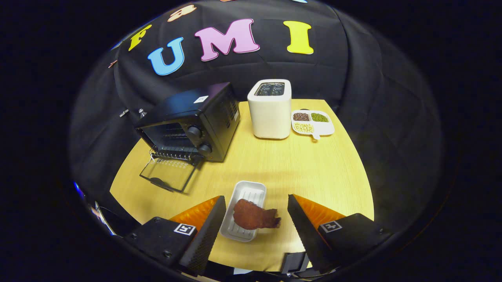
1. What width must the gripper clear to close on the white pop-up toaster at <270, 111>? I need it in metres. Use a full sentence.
A grasp on the white pop-up toaster at <270, 111> requires a jaw opening of about 0.116 metres.
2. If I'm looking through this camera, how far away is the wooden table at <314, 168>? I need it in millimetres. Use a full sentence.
The wooden table at <314, 168> is at a depth of 304 millimetres.
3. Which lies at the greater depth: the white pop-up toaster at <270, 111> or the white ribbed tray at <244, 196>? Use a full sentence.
In this photo, of the white pop-up toaster at <270, 111> and the white ribbed tray at <244, 196>, the more distant one is the white pop-up toaster.
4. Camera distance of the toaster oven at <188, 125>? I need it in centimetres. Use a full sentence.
The distance between the lens and the toaster oven at <188, 125> is 27.0 centimetres.
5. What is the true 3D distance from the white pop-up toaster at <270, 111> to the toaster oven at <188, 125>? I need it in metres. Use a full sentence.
Taking depth into account, the white pop-up toaster at <270, 111> and the toaster oven at <188, 125> are 0.216 metres apart.
